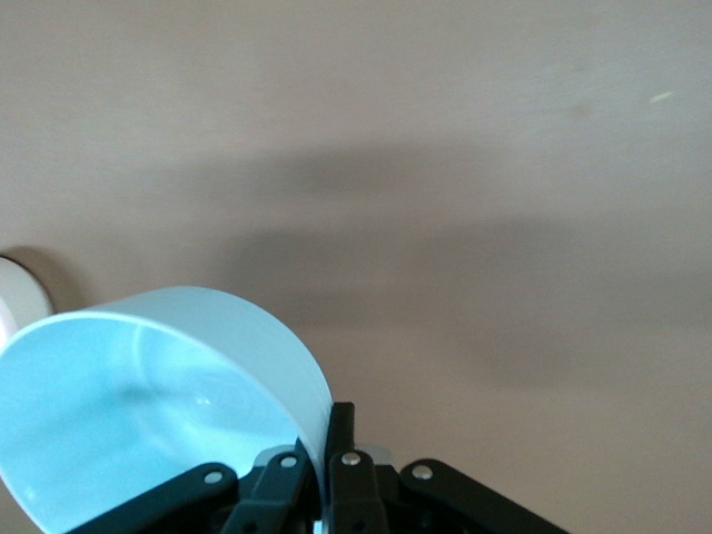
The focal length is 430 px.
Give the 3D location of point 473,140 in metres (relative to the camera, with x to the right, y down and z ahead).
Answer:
(0.070, -0.078, 0.263)

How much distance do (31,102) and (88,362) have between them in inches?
10.91

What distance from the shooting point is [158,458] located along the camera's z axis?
6.74 inches

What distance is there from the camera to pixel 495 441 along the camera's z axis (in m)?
0.319

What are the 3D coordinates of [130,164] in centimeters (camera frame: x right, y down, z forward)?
(-17.1, -7.9, 32.1)

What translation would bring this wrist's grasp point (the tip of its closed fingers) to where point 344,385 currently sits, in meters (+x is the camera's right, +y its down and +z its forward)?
(0.000, 0.031, 0.171)

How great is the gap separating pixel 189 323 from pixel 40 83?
1.036 ft

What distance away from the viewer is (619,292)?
0.269 m

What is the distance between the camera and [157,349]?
16.8 cm

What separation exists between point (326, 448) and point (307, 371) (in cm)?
2.5

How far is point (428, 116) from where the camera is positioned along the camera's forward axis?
0.265 meters

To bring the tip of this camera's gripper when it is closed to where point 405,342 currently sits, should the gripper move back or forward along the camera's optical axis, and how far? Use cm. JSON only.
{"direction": "forward", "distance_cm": 14.9}

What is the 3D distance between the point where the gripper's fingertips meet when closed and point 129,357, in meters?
0.082

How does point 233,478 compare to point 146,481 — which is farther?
point 146,481

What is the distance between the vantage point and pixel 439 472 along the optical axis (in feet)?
0.356

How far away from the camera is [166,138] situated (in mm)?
309

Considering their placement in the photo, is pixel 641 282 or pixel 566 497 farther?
pixel 566 497

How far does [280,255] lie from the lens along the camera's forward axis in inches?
12.41

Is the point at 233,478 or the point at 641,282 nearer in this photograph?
the point at 233,478

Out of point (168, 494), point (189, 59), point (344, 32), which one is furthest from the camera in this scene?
point (189, 59)

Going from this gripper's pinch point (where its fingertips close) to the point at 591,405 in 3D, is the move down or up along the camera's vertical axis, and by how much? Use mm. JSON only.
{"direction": "down", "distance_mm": 35}

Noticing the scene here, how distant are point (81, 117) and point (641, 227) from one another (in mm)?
392

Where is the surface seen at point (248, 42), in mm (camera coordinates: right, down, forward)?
(-71, -146, 276)

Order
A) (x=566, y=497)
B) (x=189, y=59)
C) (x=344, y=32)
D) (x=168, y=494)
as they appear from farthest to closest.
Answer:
(x=566, y=497) > (x=189, y=59) > (x=344, y=32) > (x=168, y=494)

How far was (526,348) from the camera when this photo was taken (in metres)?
0.294

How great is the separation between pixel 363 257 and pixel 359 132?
0.273ft

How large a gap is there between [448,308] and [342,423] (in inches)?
6.74
